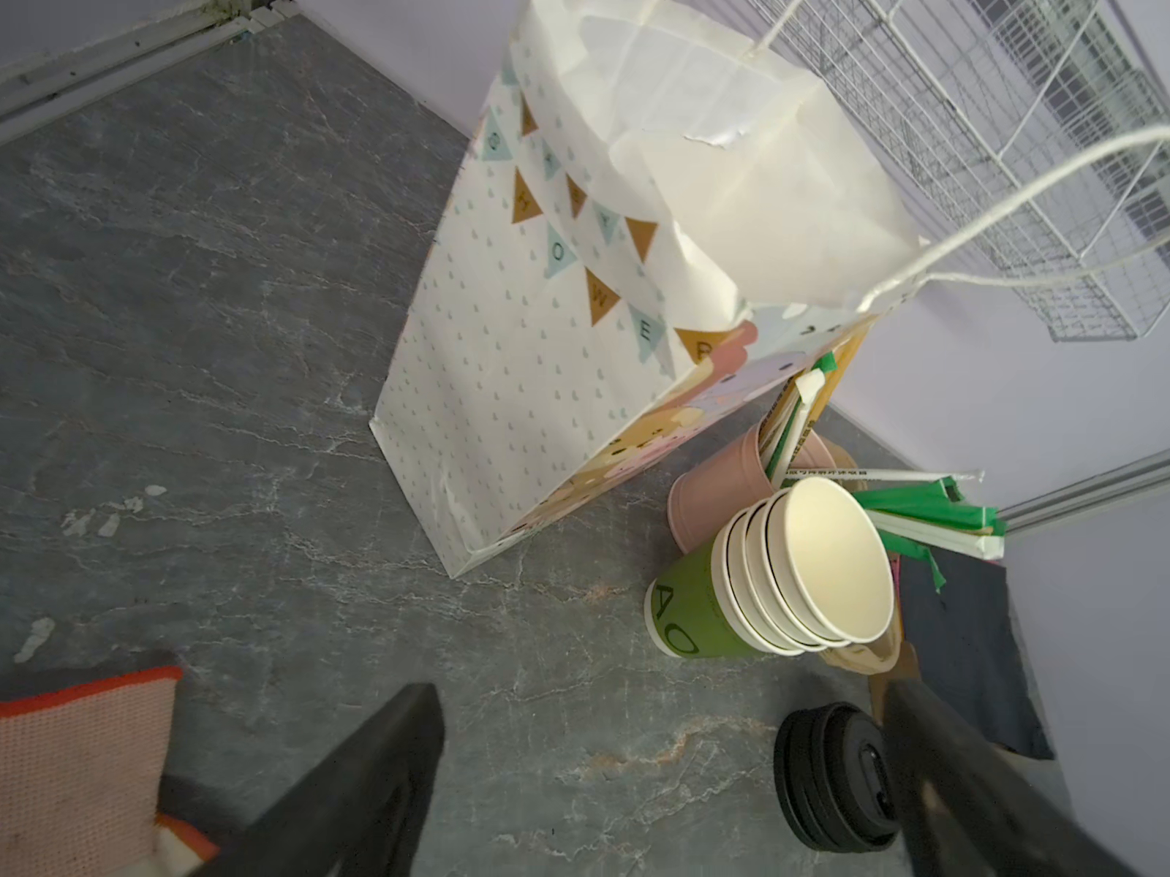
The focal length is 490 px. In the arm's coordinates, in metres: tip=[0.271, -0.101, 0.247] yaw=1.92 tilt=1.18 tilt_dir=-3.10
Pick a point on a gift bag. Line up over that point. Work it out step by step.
Gift bag: pixel (678, 232)
Where the gripper would land: (381, 766)
Offset right in the picture ≈ -0.014 m (as if seen from straight overhead; perspective puts the point's pixel right of the landing spot)
Offset up in the picture ≈ 0.094 m
Picture right, in the arm's axes = (cos(yaw), sin(yaw)) = (cos(1.92), sin(1.92)) = (-0.342, 0.940)
Picture up, in the arm's axes = (-sin(yaw), cos(yaw)) = (-0.940, -0.342)
Move = offset right · picture right + offset up · picture up = -0.014 · (-0.342, 0.940) + 0.094 · (-0.940, -0.342) = (-0.084, -0.045) m
Target = tip + move = (0.271, -0.101) + (-0.084, -0.045) = (0.187, -0.146) m
Distance to move = √((-0.084)² + (-0.045)²) = 0.095 m
Lined up already (within 0.02 m)? 0.095 ≥ 0.02, so no
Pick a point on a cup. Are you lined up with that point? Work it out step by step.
Cup: pixel (829, 561)
Where the gripper would land: (381, 766)
Offset right in the picture ≈ 0.195 m
Offset up in the picture ≈ 0.097 m
Picture right, in the arm's axes = (cos(yaw), sin(yaw)) = (cos(1.92), sin(1.92)) = (-0.342, 0.940)
Picture up, in the arm's axes = (-sin(yaw), cos(yaw)) = (-0.940, -0.342)
Move = offset right · picture right + offset up · picture up = 0.195 · (-0.342, 0.940) + 0.097 · (-0.940, -0.342) = (-0.158, 0.150) m
Target = tip + move = (0.271, -0.101) + (-0.158, 0.150) = (0.113, 0.049) m
Distance to move = √((-0.158)² + 0.150²) = 0.218 m
Lined up (within 0.02 m)? 0.218 ≥ 0.02, so no
